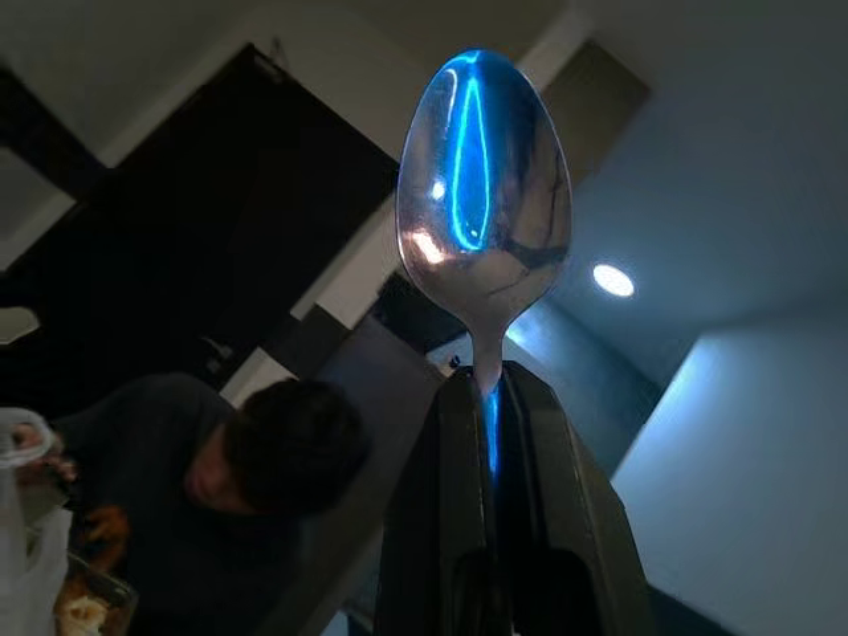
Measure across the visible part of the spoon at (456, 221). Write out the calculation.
Actual span ≈ 4.1 cm
Opposite edges: (395, 221), (571, 221)
Apparent span = 571 - 395 = 176 px
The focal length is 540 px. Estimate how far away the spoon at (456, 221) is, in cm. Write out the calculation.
Depth = focal length × actual span / apparent span = 540 × 4.1 / 176 = 12.6 cm
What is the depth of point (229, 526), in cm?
87.3
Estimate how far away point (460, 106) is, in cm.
12.4
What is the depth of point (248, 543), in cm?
88.4
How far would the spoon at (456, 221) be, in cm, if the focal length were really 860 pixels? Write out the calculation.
Depth = focal length × actual span / apparent span = 860 × 4.1 / 176 = 20.0 cm
